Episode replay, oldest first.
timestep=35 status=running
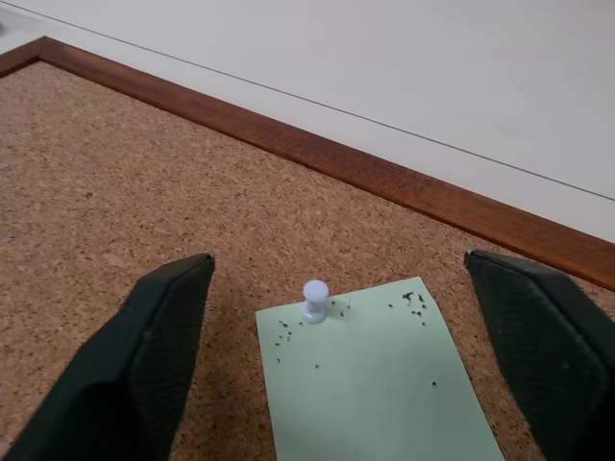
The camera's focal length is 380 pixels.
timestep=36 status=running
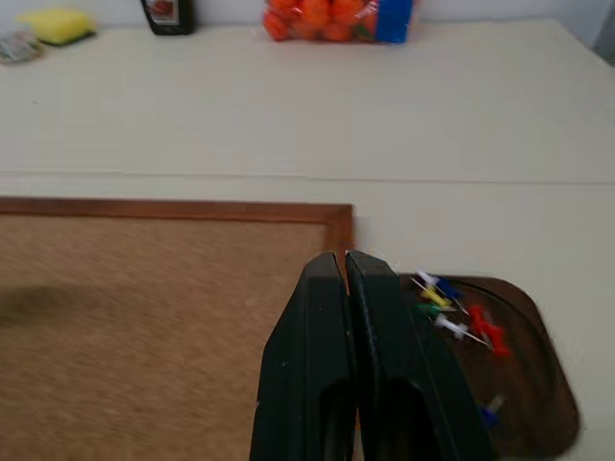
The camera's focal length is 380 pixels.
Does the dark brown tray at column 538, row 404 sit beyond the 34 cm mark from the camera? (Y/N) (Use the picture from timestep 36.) N
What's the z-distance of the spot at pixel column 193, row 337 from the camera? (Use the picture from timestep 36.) 19.2 cm
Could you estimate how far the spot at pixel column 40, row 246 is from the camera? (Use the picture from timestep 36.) 24.5 cm
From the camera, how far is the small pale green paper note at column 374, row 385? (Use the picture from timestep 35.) 9.8 cm
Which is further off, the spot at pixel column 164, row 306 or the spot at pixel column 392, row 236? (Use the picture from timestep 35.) The spot at pixel column 392, row 236
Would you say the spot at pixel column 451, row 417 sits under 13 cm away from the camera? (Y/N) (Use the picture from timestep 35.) Y
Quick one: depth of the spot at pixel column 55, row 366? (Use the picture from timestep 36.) 18.3 cm
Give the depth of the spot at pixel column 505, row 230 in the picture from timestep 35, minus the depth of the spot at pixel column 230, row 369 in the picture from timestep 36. -4.8 cm
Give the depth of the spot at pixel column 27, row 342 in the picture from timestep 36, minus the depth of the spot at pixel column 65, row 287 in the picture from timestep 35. 7.8 cm
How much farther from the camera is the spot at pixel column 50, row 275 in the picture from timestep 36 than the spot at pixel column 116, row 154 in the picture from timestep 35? 6.9 cm
